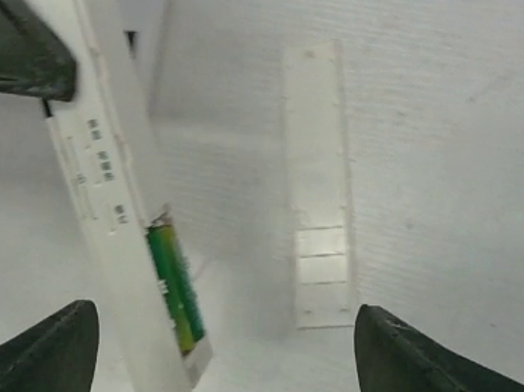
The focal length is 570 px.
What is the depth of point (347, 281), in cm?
27.2
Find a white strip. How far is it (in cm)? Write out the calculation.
Position in the image: (316, 149)
Edges: (310, 46), (327, 327)
Size in pixels = sqrt((327 - 310)^2 + (327 - 46)^2) = 282 px
Real size ≈ 14.6 cm
Depth = focal length * real size / size in pixels = 570 * 14.6 / 282 = 29.5 cm
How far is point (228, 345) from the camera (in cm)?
28.3
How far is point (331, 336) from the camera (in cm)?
27.1
